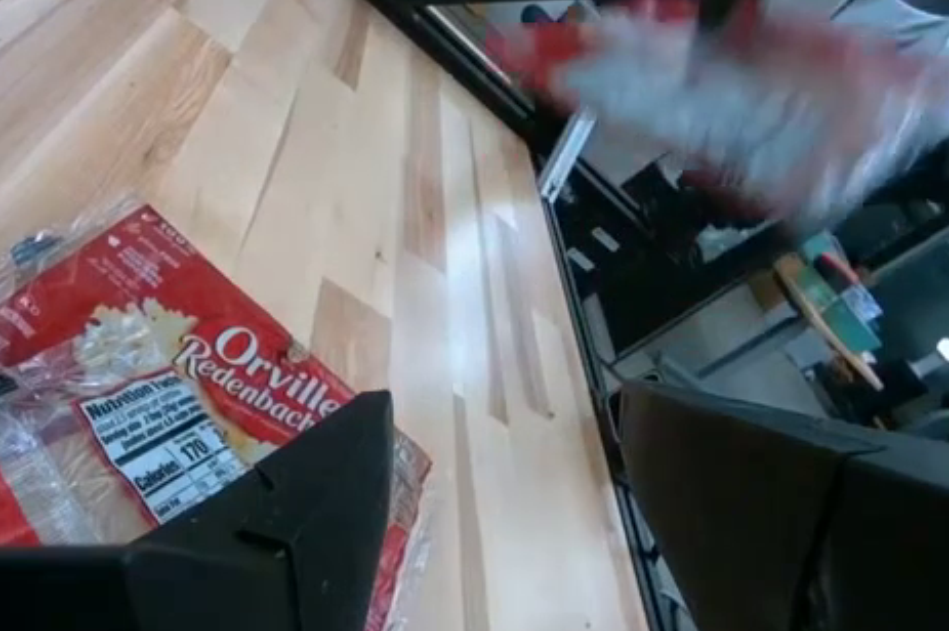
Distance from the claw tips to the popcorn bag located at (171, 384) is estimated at 134 millimetres.
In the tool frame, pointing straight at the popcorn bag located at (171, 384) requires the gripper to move down.
